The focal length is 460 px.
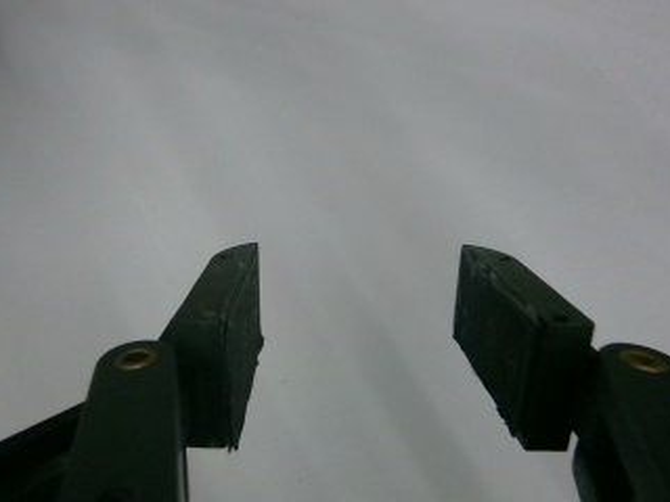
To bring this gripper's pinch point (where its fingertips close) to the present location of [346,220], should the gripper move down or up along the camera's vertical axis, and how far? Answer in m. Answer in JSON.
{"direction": "up", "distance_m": 0.022}

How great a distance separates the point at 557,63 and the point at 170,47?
0.227 m

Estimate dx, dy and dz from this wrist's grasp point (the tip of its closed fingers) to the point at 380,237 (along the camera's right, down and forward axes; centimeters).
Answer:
(1.8, -1.3, 11.8)

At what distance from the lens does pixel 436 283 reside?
0.226 meters

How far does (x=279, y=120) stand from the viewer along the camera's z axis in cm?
24.6

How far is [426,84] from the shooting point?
0.857ft

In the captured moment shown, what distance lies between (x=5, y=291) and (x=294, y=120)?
0.164 metres

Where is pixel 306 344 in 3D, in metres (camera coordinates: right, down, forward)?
(-0.013, 0.043, 0.211)

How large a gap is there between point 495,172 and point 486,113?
0.037 m

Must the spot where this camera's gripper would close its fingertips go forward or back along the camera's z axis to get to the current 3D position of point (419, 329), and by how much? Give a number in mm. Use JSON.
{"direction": "forward", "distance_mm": 105}

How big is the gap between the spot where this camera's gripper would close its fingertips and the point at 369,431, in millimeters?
116

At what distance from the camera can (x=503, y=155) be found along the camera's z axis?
0.251 meters

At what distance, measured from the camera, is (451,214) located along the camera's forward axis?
9.36 inches

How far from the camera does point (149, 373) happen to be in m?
0.063

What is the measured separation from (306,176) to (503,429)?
0.502 feet

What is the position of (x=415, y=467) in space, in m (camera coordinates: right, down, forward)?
(0.035, 0.095, 0.199)

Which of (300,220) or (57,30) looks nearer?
(300,220)

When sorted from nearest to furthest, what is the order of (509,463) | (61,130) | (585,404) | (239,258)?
(585,404) < (239,258) < (509,463) < (61,130)

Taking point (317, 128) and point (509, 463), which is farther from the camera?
point (317, 128)

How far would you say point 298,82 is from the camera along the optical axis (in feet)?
0.833

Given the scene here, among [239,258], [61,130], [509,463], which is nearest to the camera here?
[239,258]

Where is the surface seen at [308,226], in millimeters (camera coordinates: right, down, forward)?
(-13, -12, 229)

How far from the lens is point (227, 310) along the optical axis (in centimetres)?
7.5

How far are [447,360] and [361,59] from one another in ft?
0.568

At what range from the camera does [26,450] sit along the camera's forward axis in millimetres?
60

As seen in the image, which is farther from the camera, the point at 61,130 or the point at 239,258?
the point at 61,130

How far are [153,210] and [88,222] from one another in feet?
0.104
